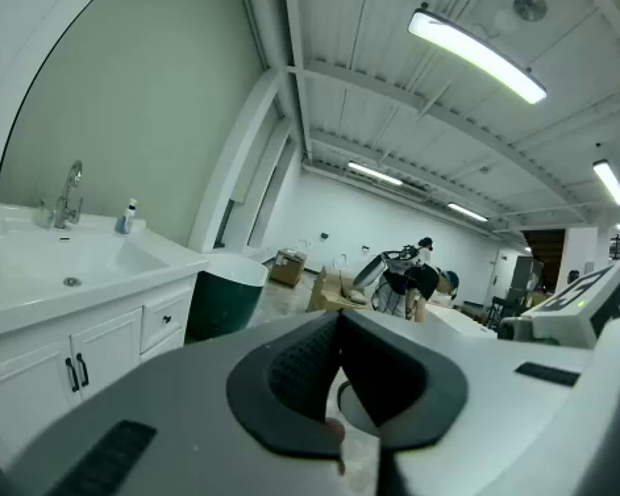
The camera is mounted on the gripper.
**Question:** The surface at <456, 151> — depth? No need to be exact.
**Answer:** 2.2 meters

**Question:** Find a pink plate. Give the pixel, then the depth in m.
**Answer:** I don't see the pink plate anywhere in the frame.

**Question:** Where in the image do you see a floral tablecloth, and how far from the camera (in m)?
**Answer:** No floral tablecloth in view, so I can't say.

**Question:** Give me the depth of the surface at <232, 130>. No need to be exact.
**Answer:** 1.7 meters

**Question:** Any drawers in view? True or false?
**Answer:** true

